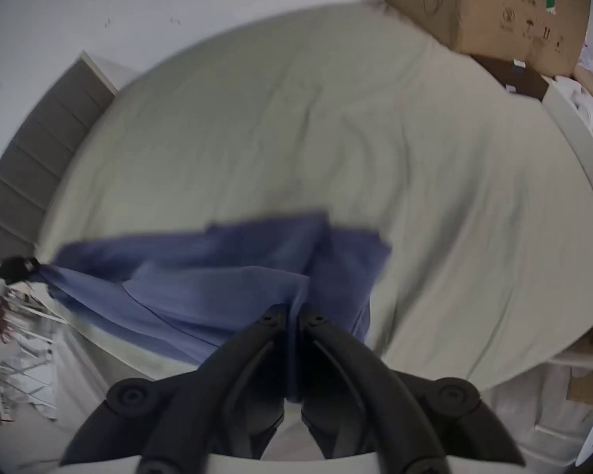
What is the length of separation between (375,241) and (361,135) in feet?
0.48

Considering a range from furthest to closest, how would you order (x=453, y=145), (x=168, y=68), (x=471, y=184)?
(x=168, y=68) → (x=453, y=145) → (x=471, y=184)

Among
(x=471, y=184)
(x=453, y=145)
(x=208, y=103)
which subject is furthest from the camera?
(x=208, y=103)

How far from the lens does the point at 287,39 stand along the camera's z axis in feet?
1.44

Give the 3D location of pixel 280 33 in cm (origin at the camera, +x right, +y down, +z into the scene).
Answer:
(-4.3, -60.1, 47.1)

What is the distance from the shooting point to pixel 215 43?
1.915 ft

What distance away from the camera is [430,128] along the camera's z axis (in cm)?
24.2

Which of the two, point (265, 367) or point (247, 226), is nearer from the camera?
point (265, 367)

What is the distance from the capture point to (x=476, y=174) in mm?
206

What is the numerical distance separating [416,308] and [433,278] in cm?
3.3

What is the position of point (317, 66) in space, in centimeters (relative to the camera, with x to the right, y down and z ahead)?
(4.3, -33.2, 34.8)

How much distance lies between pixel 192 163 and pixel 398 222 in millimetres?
311

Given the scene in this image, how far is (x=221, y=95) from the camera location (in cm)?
38.4

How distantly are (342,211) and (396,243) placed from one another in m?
0.07

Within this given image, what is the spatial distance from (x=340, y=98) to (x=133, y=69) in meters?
1.26

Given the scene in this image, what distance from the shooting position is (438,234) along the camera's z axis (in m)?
0.20

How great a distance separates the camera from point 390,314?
18.5 centimetres

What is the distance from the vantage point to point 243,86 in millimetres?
377

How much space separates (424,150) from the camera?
0.23 meters

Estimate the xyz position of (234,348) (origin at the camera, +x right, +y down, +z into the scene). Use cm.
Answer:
(-2.1, 4.0, 7.0)

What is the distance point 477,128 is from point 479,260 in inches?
7.90

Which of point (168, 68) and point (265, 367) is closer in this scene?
point (265, 367)

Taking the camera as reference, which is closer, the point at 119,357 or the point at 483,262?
the point at 483,262
